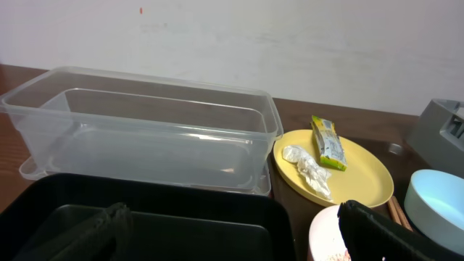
Relative to the end effector, the yellow plate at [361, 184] falls on the right.
To center on the black tray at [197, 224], the arm must translate left.
Depth-wise, along the approach, the black tray lies in front of the fingers by 12.7 centimetres.
The z-distance from the camera to the yellow plate is 36.8 centimetres.
